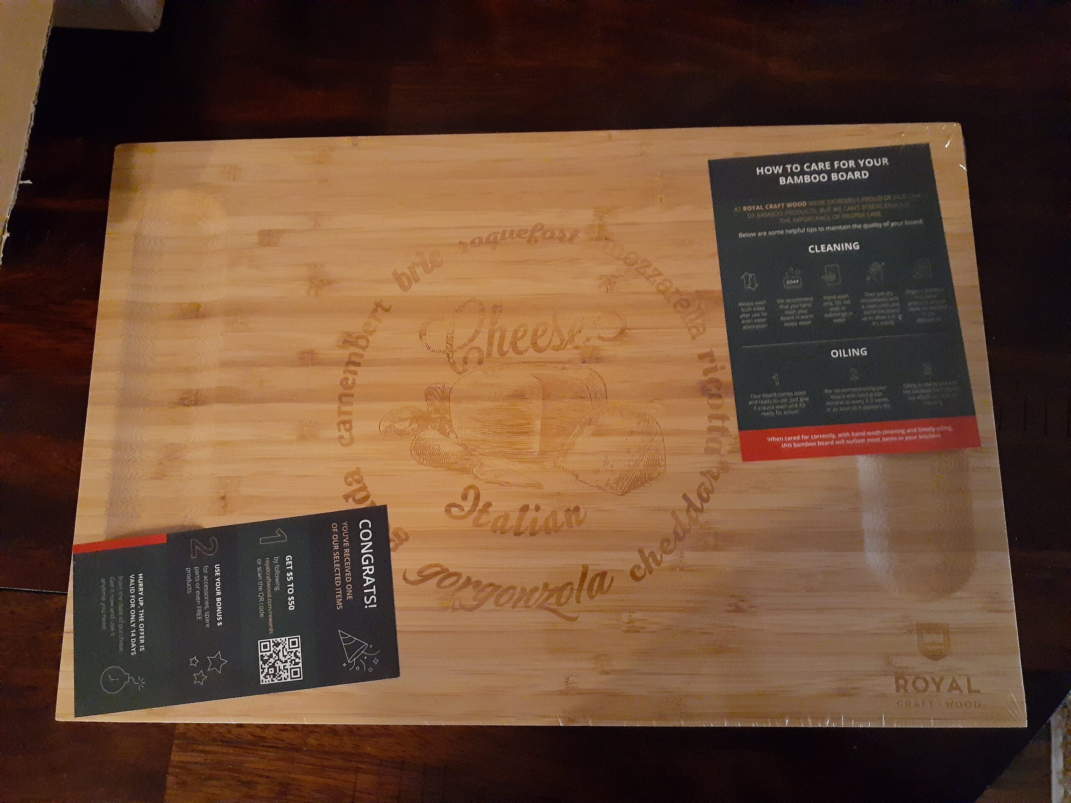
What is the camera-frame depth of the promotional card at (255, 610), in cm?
37.0
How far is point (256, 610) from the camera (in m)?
0.369
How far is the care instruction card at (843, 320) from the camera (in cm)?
38.5
